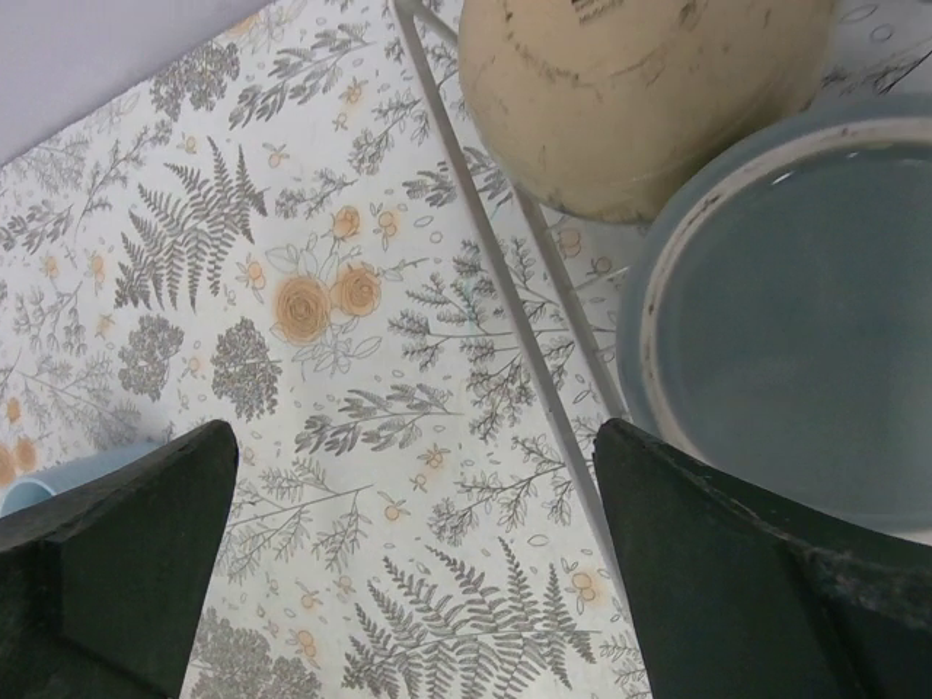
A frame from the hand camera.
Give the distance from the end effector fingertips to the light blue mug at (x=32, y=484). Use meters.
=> Around 0.321 m
